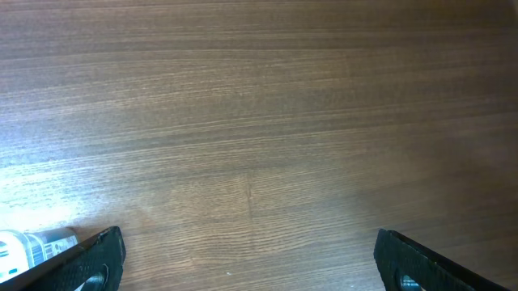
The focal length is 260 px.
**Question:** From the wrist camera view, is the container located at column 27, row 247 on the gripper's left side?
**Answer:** yes

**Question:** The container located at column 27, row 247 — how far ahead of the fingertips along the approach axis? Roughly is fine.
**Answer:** Around 10 centimetres forward.

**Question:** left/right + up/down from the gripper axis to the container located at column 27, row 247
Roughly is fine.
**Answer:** Move the gripper 20 centimetres left and 11 centimetres down.

